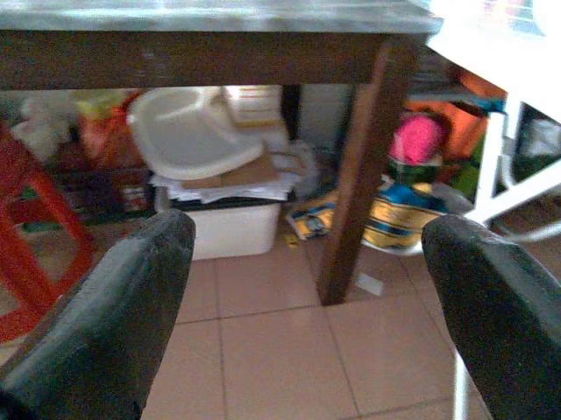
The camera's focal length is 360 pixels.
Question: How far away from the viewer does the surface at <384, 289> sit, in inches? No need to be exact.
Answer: About 39 in.

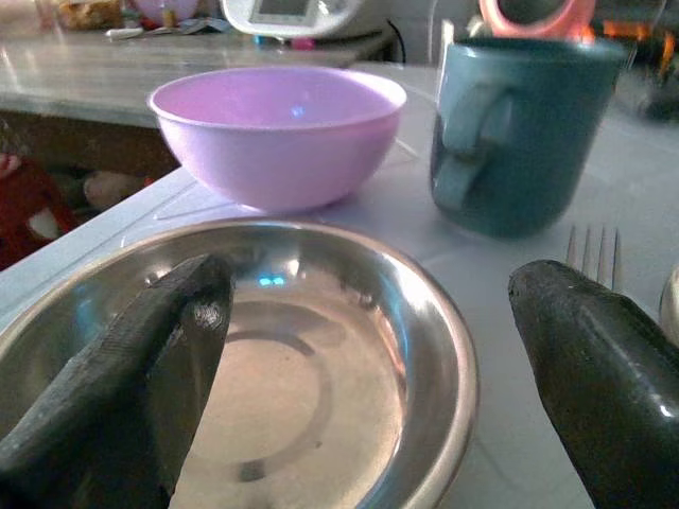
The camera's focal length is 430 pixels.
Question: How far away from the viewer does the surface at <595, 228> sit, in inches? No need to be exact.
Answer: About 9 in.

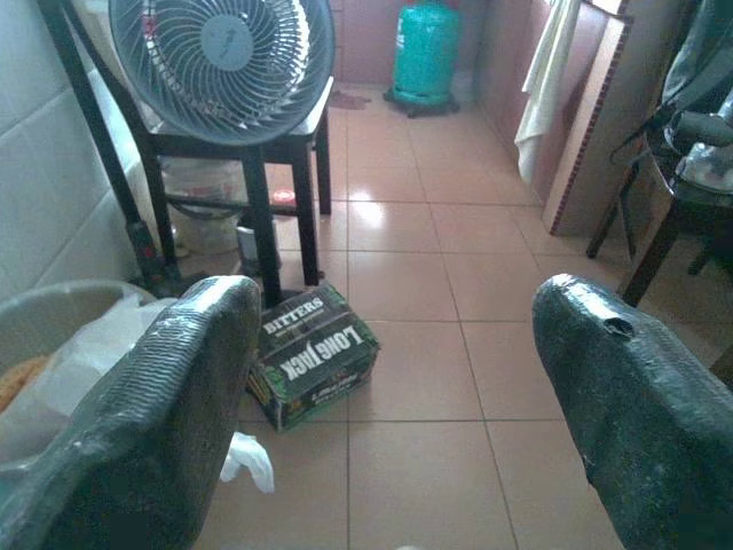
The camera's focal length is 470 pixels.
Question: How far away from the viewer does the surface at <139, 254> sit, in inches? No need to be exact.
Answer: About 43 in.

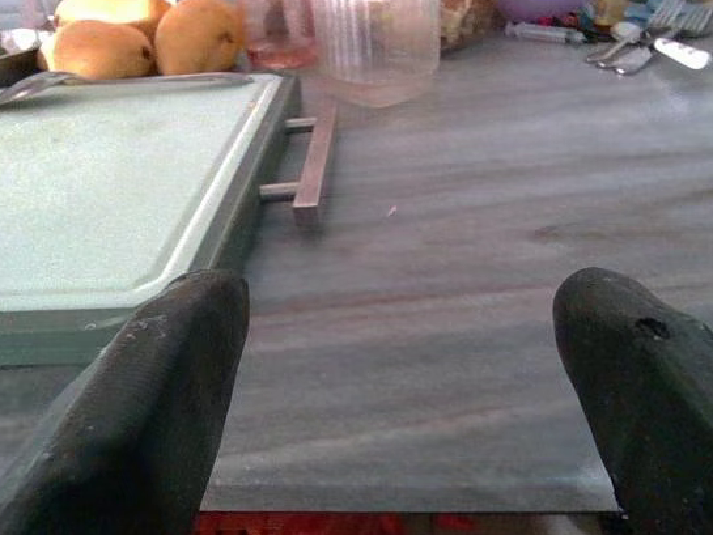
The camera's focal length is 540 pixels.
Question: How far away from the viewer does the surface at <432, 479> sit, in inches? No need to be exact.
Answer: About 5 in.

